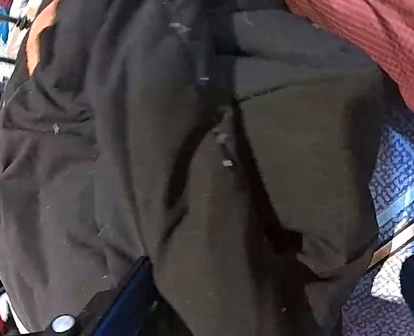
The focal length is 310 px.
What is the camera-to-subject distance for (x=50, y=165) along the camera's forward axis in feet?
0.52

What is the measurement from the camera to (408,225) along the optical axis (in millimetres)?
119

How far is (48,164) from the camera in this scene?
0.523 feet

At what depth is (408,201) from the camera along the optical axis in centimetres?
11.9

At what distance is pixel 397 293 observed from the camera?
0.12 meters

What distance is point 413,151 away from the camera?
119 millimetres

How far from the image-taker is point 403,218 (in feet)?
0.40
